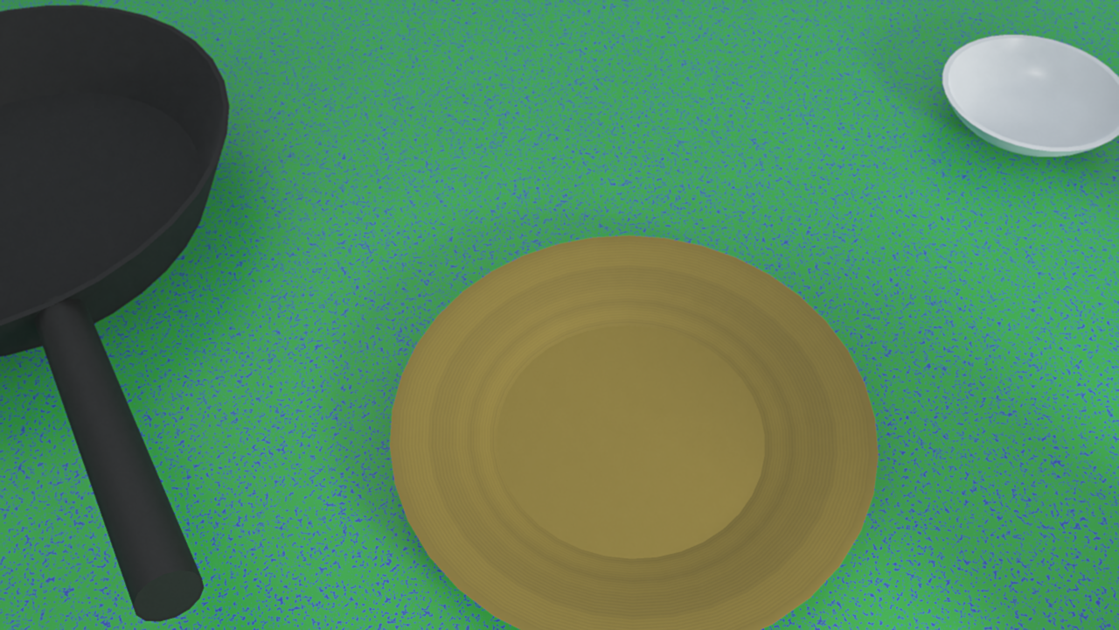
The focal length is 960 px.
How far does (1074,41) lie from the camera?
572mm

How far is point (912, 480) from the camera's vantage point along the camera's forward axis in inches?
15.68

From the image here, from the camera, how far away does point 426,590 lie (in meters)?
0.375

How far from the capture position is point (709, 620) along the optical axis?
0.348m

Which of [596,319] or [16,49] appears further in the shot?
[16,49]

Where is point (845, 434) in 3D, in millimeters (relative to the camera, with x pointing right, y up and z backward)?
(118, -49, -395)

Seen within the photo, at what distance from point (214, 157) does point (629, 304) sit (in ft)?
0.699

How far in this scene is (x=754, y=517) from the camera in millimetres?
383

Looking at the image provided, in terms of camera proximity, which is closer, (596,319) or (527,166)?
(596,319)

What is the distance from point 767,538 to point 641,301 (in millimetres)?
128

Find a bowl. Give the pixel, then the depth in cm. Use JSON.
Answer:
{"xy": [1033, 94], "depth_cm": 53.7}

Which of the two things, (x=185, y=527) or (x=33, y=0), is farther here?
(x=33, y=0)

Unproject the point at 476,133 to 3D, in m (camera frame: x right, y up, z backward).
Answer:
(-0.046, 0.102, -0.536)

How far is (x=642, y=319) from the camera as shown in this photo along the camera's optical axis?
44.7 cm

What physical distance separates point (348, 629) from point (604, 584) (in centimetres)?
10.0

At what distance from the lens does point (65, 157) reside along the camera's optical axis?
1.730 ft

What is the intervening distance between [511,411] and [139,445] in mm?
150

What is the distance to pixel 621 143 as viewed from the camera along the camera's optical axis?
0.528 meters
